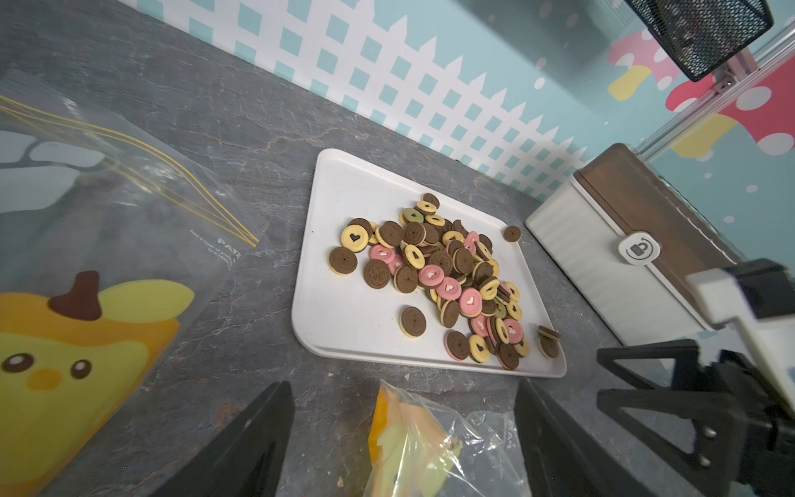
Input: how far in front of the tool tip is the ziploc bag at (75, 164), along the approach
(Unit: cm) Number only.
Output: 11.0
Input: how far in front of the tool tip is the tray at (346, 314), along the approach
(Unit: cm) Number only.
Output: 15.0
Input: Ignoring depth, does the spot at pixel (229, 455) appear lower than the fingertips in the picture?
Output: Yep
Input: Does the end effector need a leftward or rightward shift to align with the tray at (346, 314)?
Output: left
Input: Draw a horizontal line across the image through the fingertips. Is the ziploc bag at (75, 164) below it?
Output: Nope
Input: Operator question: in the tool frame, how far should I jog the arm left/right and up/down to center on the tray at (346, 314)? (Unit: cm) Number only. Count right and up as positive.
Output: [-5.4, -9.5]
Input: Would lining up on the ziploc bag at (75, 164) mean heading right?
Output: Nope
